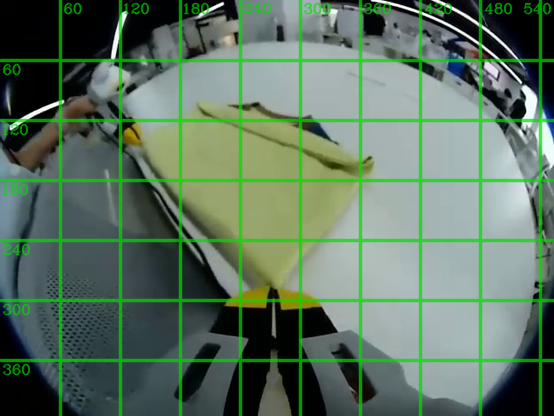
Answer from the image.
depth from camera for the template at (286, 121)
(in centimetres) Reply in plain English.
Close to 25.5 cm.

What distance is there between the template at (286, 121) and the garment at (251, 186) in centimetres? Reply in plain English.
I'd say 13.5 cm.

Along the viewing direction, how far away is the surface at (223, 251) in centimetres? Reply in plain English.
Somewhere near 15.4 cm.

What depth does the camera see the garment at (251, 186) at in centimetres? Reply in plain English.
Looks like 18.5 cm.

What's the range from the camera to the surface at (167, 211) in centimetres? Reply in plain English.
It's roughly 20.2 cm from the lens.

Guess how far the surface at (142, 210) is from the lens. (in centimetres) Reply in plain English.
I'd say 21.5 cm.

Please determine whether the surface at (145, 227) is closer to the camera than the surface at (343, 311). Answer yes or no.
no

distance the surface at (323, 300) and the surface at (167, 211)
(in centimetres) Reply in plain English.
My estimate is 19.9 cm.

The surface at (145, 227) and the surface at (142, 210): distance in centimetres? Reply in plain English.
Straight line: 3.5 cm.

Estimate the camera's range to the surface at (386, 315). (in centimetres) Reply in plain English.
About 11.4 cm from the camera.

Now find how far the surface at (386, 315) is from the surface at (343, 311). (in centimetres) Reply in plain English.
That's roughly 4.1 cm.

